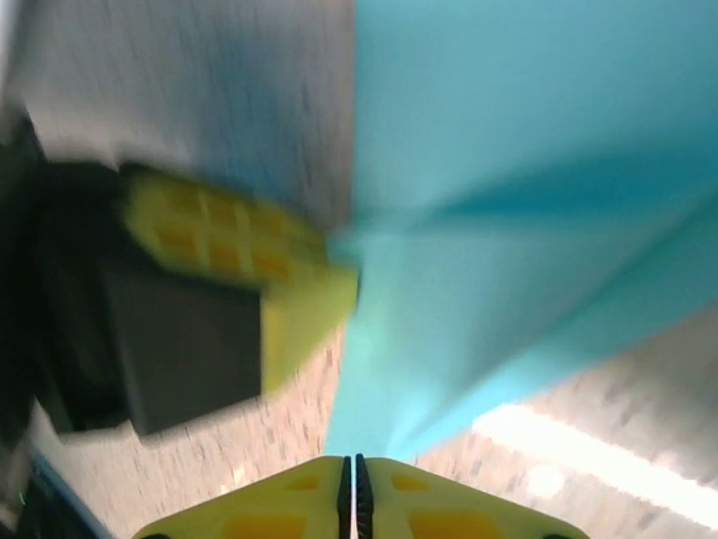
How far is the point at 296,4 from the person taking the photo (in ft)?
0.509

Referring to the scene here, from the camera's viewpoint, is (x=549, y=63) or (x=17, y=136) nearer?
(x=549, y=63)

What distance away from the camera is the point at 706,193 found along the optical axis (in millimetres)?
96

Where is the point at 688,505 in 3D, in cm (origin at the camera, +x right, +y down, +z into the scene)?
(6.7, 4.8, 10.3)

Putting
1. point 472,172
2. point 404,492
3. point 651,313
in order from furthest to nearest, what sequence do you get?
1. point 472,172
2. point 651,313
3. point 404,492

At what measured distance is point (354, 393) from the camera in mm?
160

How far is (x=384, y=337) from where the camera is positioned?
0.149 meters

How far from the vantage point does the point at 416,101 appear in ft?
0.436

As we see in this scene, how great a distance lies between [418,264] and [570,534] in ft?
0.277

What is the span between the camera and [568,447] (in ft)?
0.386

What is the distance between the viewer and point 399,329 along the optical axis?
14.5 centimetres

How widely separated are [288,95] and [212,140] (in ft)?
0.143

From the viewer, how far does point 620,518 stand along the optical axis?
112 mm

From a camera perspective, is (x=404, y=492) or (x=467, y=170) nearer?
(x=404, y=492)

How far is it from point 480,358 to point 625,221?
47 mm

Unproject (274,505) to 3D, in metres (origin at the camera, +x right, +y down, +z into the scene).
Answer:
(-0.012, 0.032, 0.069)

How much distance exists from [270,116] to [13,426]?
0.115m

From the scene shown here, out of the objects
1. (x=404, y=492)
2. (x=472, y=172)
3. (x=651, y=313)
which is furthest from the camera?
(x=472, y=172)

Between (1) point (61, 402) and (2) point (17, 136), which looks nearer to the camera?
(1) point (61, 402)

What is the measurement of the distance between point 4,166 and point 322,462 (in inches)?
4.21

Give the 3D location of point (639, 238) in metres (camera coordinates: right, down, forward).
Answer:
(0.056, -0.006, 0.104)

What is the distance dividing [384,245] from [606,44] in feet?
0.229

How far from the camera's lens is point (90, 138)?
25.8 cm
